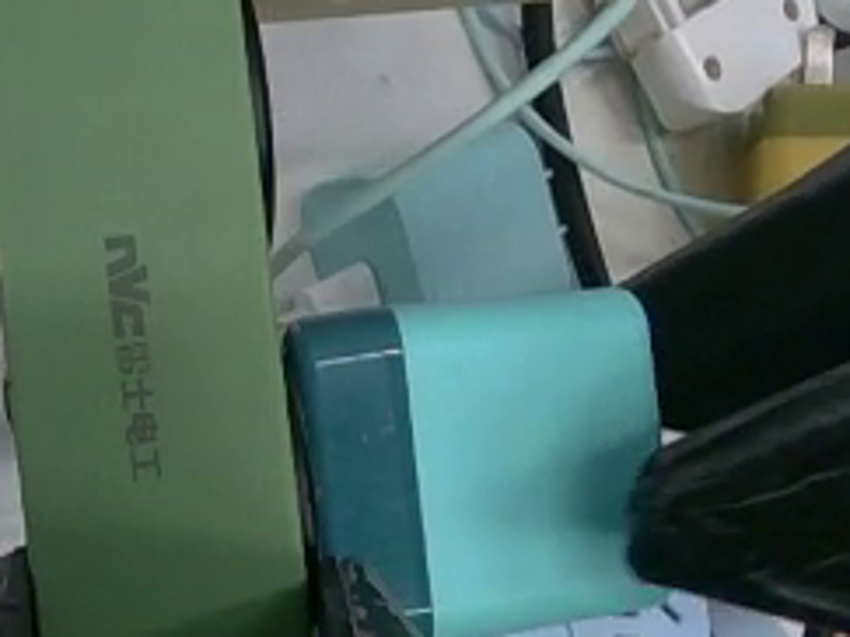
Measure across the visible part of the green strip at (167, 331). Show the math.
Actual size ≈ 2.5 cm
Opposite edges: (9, 350), (270, 319)
Size in pixels = √((270 − 9)² + (350 − 319)²) = 263 px
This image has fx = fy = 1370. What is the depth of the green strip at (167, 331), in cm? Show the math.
Depth = focal length × actual size / size in pixels = 1370 × 2.5 / 263 = 13.0 cm
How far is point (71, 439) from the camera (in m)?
0.133
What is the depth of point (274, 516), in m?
0.137
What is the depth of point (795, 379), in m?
0.195
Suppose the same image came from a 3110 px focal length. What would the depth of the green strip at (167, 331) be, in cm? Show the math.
Depth = focal length × actual size / size in pixels = 3110 × 2.5 / 263 = 29.6 cm
